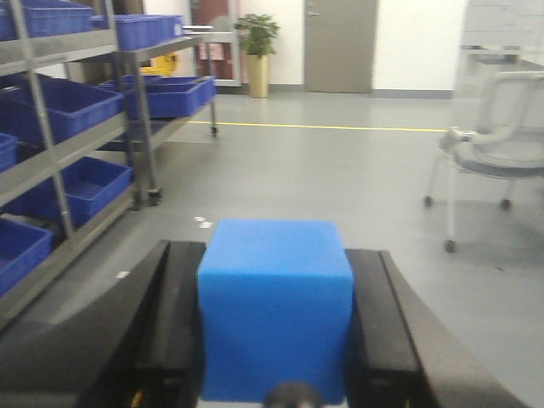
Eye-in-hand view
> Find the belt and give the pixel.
no belt in this image
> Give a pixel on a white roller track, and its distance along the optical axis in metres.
not in frame
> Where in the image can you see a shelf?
(64, 149)
